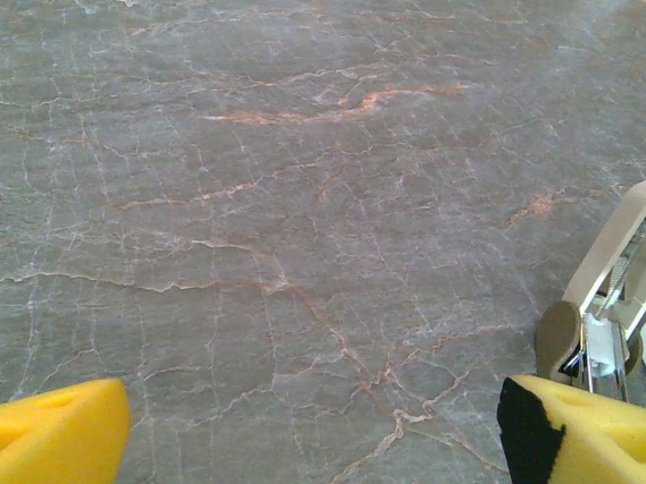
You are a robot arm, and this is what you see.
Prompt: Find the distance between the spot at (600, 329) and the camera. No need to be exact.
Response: Approximately 7 inches.

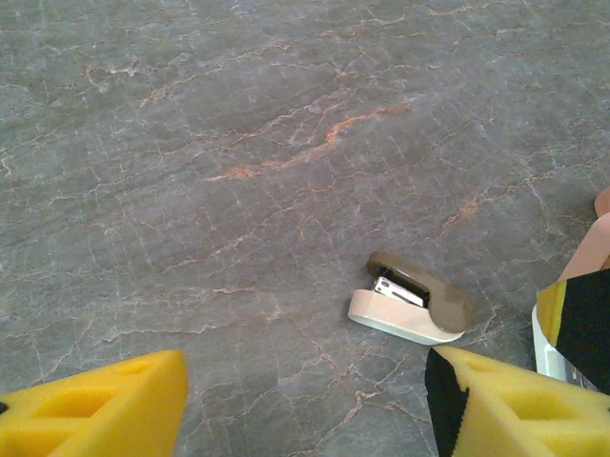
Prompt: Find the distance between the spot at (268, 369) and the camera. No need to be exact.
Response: Approximately 8 inches.

